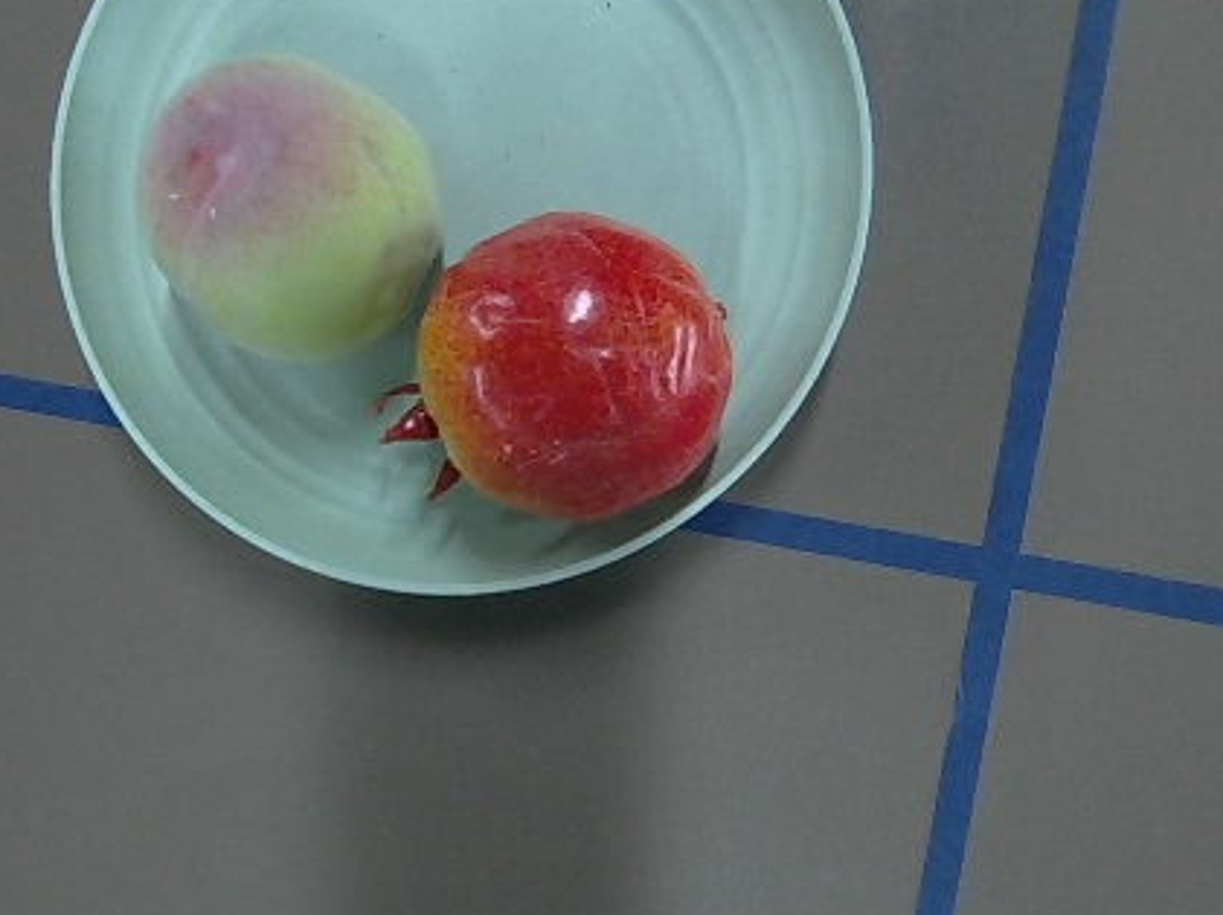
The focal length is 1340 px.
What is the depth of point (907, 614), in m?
0.377
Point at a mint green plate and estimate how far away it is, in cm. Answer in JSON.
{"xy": [553, 13], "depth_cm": 38.7}
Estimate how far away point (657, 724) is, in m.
0.387
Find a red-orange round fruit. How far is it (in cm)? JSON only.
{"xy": [576, 361], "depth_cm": 31.3}
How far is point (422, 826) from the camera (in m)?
0.397
